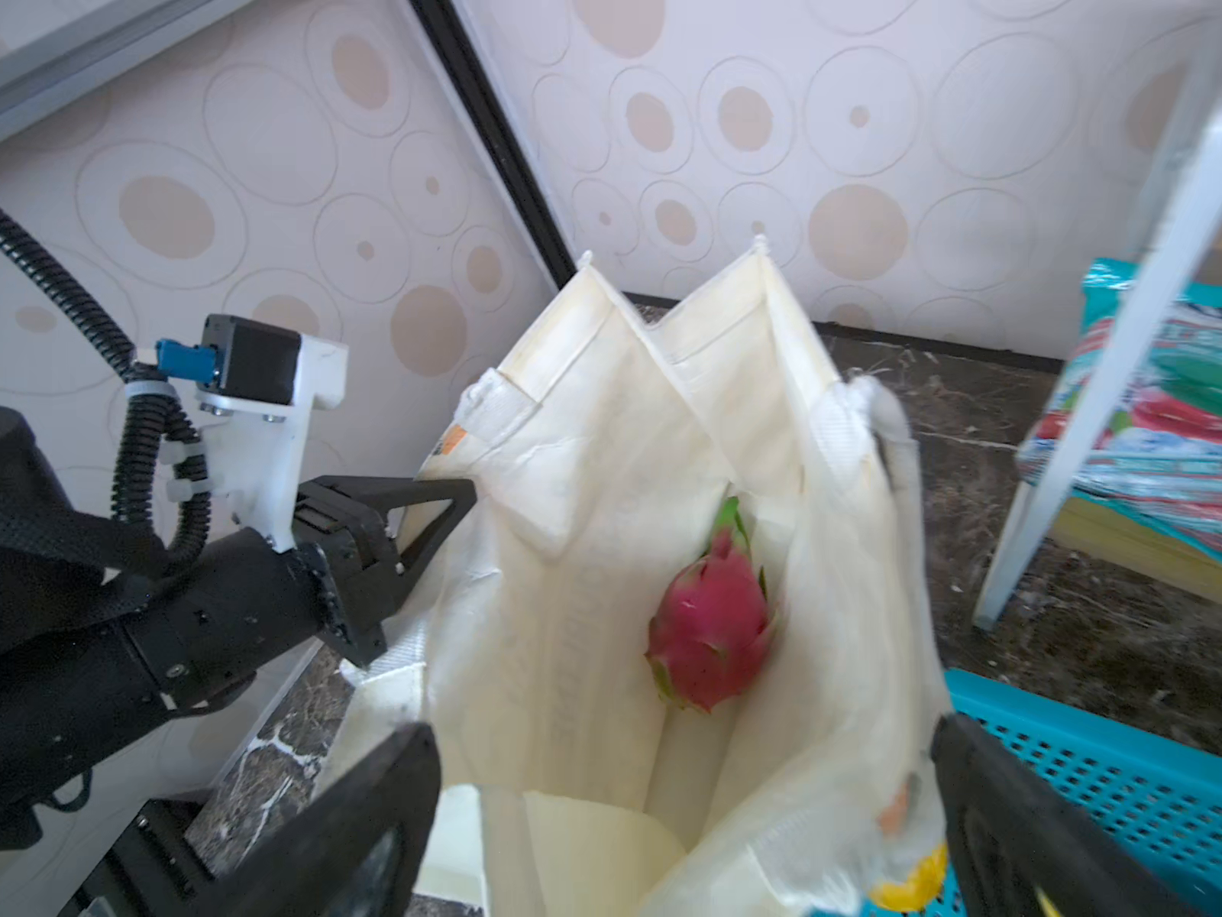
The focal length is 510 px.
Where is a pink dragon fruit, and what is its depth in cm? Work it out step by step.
Pixel: (708, 627)
Edges: (672, 580), (771, 642)
Size in pixels = sqrt((771 - 672)^2 + (642 - 580)^2) = 117 px
Real size: about 8.5 cm
Depth = focal length * real size / size in pixels = 510 * 8.5 / 117 = 37.1 cm
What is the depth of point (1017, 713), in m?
0.282
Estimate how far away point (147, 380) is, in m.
0.191
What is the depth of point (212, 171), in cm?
43.5
